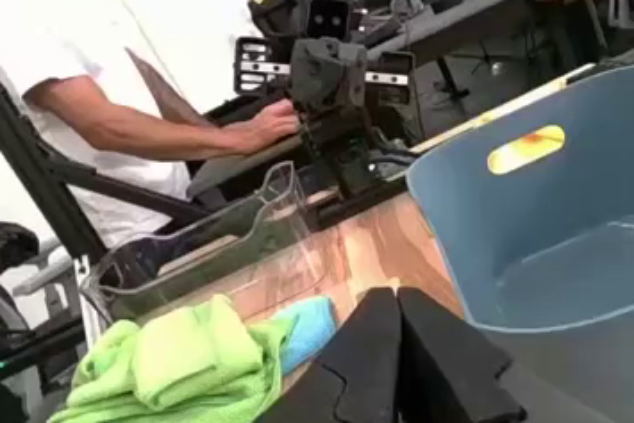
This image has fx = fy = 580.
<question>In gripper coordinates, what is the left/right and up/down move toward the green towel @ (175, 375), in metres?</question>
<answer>0.14 to the left; 0.21 down</answer>
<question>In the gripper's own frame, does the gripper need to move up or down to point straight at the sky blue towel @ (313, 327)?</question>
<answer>down</answer>
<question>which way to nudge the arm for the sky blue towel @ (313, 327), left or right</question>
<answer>left</answer>
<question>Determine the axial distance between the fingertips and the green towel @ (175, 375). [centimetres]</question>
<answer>27</answer>
